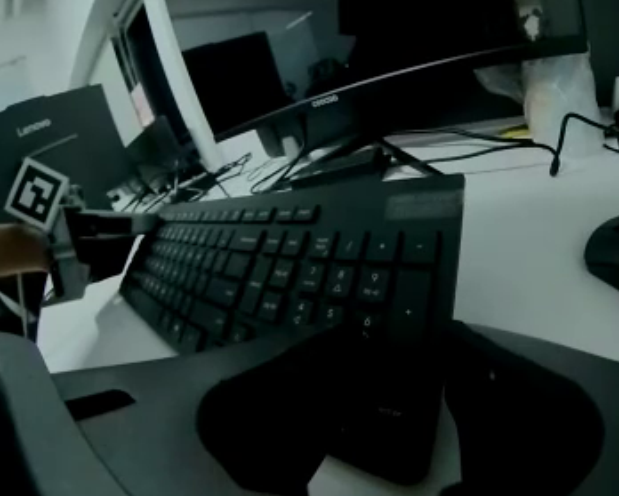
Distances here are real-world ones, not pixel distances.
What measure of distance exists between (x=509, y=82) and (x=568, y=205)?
0.622 ft

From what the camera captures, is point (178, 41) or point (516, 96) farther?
point (178, 41)

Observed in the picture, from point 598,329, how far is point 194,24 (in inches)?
24.62

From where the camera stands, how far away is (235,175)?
2.313 ft

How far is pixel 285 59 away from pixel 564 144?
0.363 metres

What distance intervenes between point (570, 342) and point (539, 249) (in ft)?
0.226

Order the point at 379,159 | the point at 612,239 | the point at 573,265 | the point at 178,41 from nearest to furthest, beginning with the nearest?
the point at 612,239, the point at 573,265, the point at 379,159, the point at 178,41

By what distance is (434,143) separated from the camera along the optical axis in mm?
327

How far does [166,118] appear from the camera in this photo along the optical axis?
33.01 inches

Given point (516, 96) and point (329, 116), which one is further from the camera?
point (329, 116)

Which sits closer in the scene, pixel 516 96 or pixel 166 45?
pixel 516 96

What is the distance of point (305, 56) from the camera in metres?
0.300

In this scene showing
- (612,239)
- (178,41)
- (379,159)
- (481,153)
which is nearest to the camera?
(612,239)

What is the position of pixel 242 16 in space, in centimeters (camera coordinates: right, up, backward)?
(-12.2, 32.3, -31.8)

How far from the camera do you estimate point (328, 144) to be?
49.0 cm

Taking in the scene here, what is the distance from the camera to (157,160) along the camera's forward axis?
1015mm

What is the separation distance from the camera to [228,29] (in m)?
0.348

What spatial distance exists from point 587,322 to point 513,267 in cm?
5.7

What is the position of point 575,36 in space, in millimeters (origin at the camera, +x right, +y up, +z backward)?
(216, 178, -108)

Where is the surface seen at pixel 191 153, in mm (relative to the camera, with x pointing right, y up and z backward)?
(-427, 309, -926)

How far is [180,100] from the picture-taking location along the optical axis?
0.852 meters

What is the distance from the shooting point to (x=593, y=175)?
13.8cm

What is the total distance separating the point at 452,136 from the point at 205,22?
1.471ft
